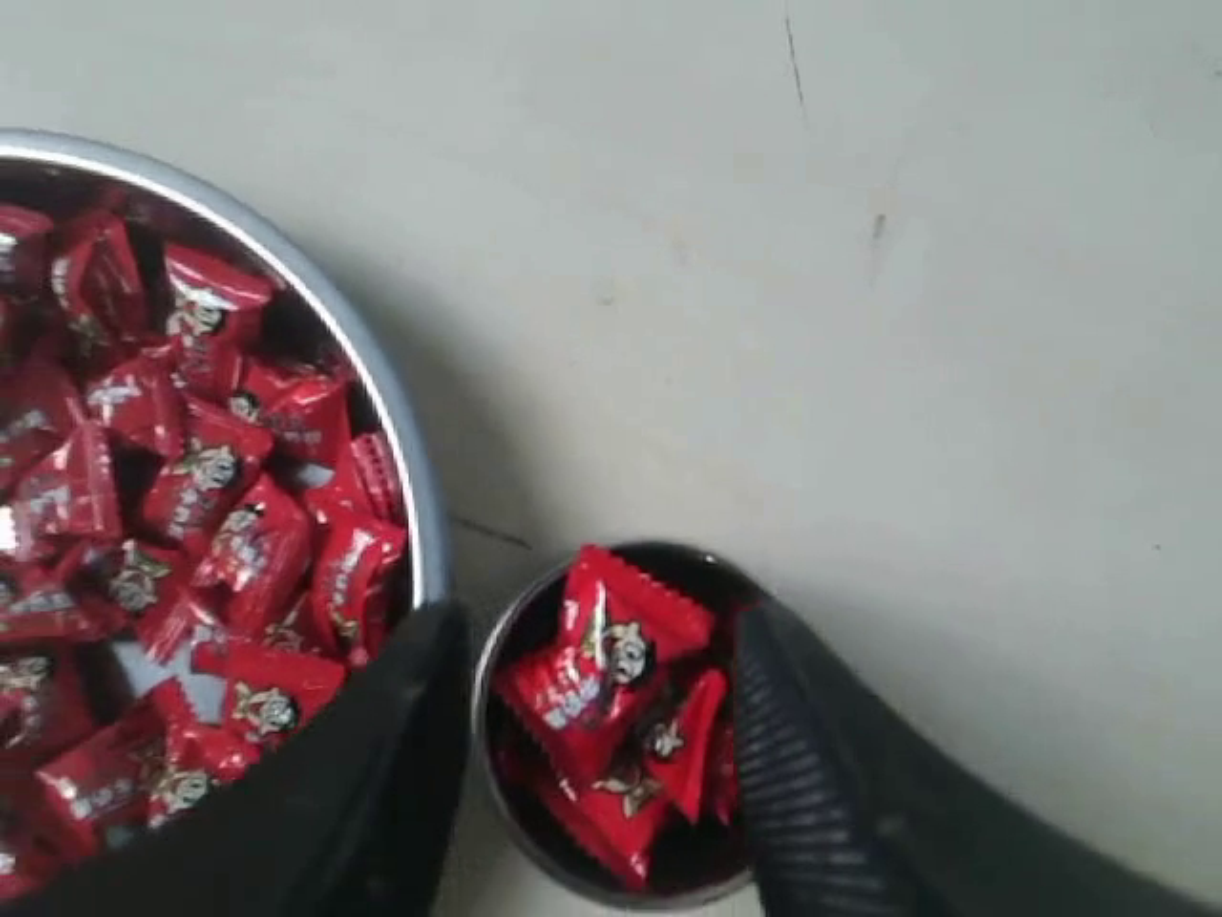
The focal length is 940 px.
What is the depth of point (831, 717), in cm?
8.8
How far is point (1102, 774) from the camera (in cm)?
24.9
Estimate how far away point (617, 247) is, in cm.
27.3
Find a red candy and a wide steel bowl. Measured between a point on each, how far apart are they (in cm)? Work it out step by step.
Red candy: at (197, 488), depth ~ 24.0 cm
Wide steel bowl: at (52, 172), depth ~ 23.6 cm
Gap across the image ~ 8.6 cm
Depth gap = 24.0 - 23.6 = 0.4 cm
Distance = sqrt(gap across the image**2 + depth gap**2) = sqrt(8.6**2 + 0.4**2) = 8.6 cm
